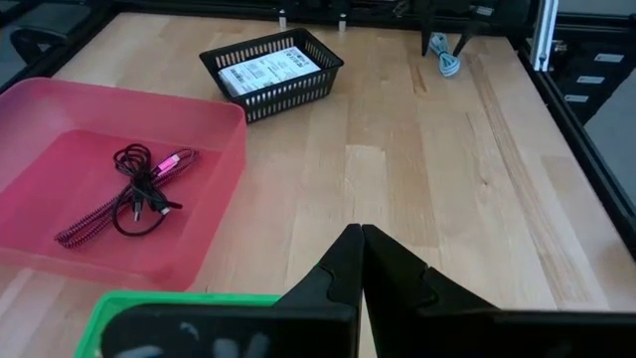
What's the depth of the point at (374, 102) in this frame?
Around 44.5 cm.
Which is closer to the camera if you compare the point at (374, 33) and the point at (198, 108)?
The point at (198, 108).
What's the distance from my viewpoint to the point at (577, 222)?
Around 33.5 cm.
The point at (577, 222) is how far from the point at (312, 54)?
Around 37.7 cm.
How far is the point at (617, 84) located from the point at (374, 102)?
Around 53.0 cm.
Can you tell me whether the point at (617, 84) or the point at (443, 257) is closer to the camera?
The point at (443, 257).
